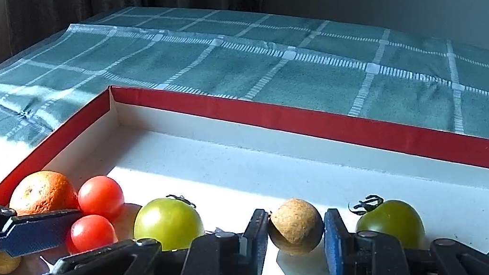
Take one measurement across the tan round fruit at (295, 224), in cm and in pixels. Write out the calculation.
Physical span ≈ 2.2 cm
Opposite edges: (295, 199), (295, 254)
Span in pixels = 254 - 199 = 55 px
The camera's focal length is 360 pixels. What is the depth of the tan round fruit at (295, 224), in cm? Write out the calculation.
Distance from the camera = focal length · physical span / span in pixels = 360 · 2.2 / 55 = 14.4 cm
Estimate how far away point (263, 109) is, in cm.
22.8
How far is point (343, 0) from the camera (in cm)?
107.8
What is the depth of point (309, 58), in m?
0.373
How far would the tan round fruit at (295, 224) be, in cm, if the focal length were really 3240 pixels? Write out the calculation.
Distance from the camera = focal length · physical span / span in pixels = 3240 · 2.2 / 55 = 129.6 cm
